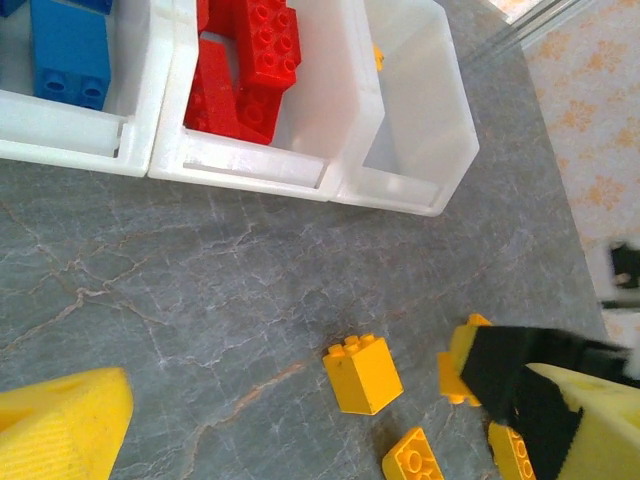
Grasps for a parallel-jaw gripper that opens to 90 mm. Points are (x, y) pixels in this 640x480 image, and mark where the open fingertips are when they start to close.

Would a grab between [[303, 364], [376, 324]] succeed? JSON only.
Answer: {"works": true}

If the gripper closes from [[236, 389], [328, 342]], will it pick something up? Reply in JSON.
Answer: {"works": false, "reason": "finger_hits_object"}

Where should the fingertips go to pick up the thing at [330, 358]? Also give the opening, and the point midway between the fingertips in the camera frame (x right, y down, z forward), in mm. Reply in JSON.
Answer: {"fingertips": [[341, 306], [384, 425]], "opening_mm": 87, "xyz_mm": [33, 87, 275]}

